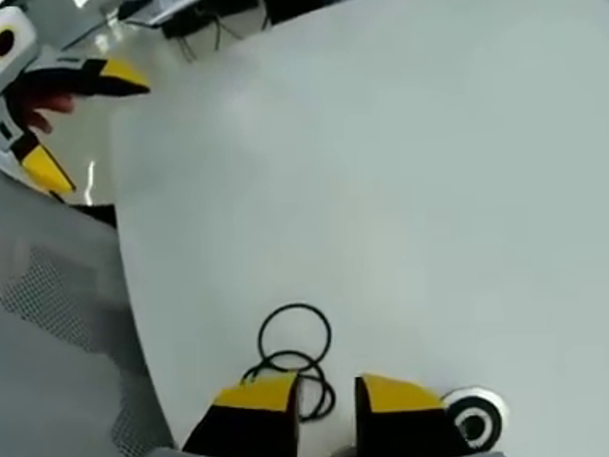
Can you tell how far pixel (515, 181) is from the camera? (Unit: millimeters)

218

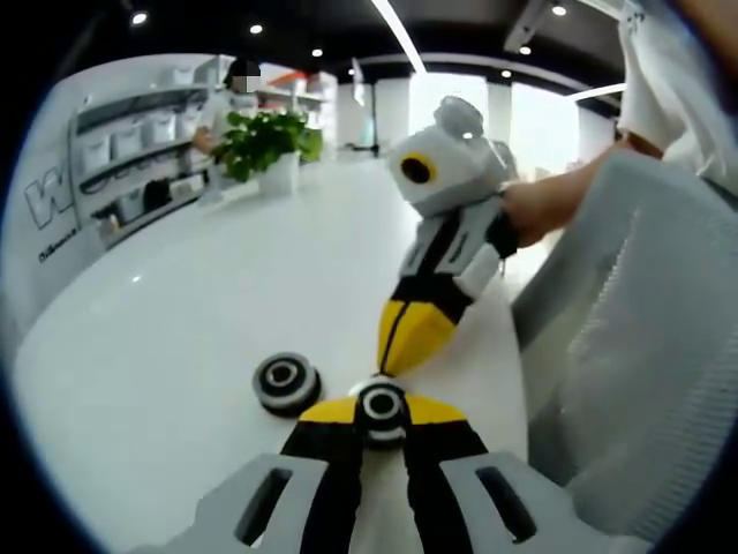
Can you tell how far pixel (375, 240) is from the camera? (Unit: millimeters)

352

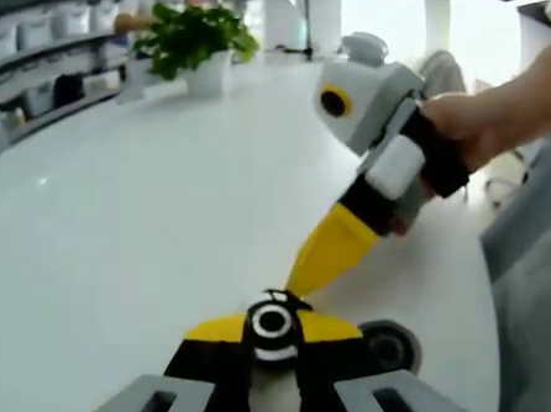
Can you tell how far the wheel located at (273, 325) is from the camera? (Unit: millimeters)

120

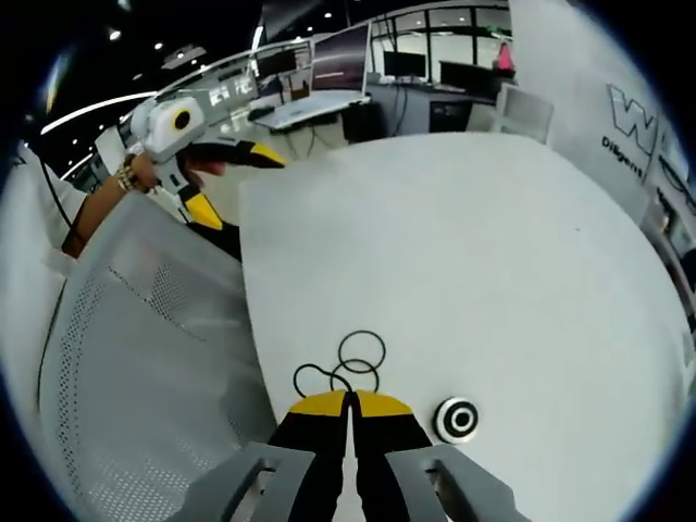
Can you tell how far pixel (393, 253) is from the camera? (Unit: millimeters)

280

